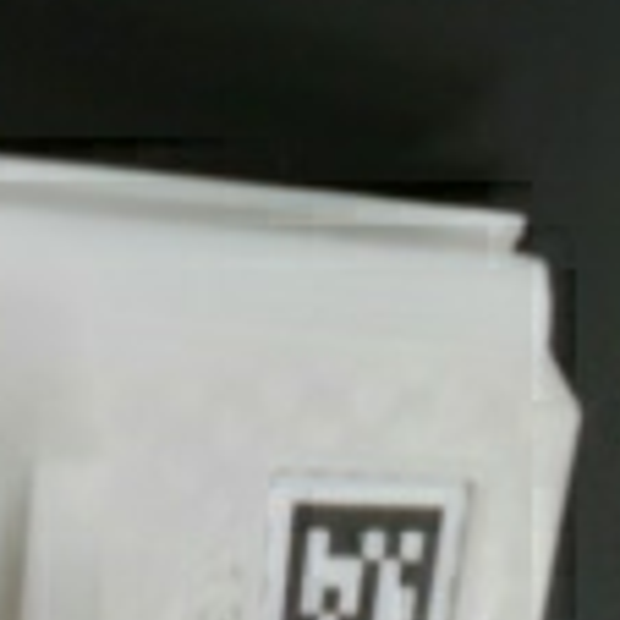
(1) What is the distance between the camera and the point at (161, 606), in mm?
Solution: 105 mm
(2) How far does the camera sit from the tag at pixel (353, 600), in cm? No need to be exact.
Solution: 11 cm
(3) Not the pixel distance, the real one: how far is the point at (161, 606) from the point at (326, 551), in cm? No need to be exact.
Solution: 2 cm
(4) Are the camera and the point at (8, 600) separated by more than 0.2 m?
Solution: no
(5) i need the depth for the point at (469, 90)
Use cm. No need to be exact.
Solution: 11 cm
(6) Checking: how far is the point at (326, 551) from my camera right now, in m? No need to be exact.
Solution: 0.11 m
